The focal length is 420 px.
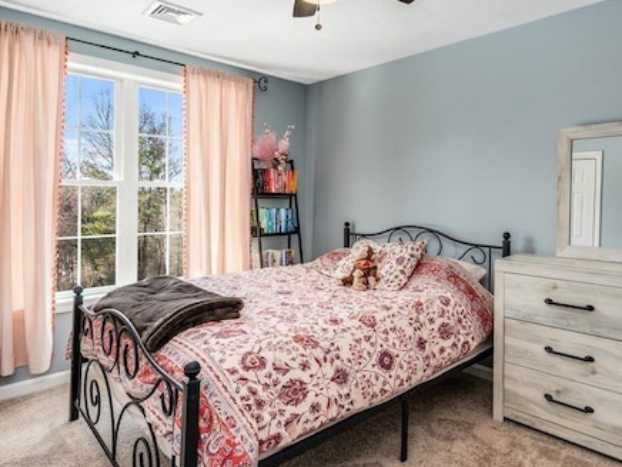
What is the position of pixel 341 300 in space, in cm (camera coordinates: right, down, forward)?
(19, 38, 245)

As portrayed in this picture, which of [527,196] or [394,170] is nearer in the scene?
[527,196]

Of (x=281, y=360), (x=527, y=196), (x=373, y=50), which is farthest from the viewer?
(x=373, y=50)

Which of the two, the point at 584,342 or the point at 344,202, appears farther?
the point at 344,202

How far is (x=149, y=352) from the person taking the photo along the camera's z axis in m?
1.81

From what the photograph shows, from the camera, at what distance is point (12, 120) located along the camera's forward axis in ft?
9.74

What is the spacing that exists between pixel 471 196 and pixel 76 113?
10.0 feet

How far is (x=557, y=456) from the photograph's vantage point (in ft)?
6.89

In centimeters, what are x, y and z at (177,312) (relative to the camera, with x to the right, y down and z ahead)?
(-56, 33, 193)

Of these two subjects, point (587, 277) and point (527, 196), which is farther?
point (527, 196)

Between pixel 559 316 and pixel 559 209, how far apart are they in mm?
750

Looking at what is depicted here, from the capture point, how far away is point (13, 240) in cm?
304

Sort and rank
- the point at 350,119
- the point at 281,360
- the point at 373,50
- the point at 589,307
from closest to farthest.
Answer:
the point at 281,360 → the point at 589,307 → the point at 373,50 → the point at 350,119

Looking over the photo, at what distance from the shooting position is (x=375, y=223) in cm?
388

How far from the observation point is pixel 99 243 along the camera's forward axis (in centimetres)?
356

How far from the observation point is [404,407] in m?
2.14

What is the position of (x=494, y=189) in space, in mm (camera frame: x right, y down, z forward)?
(1359, -327, 2951)

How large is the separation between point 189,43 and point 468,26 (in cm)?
221

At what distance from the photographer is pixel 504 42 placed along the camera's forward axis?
2.83 metres

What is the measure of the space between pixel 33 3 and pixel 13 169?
108 centimetres

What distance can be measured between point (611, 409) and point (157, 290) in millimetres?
2449

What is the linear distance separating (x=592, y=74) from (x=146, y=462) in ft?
10.9

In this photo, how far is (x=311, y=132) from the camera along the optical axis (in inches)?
178
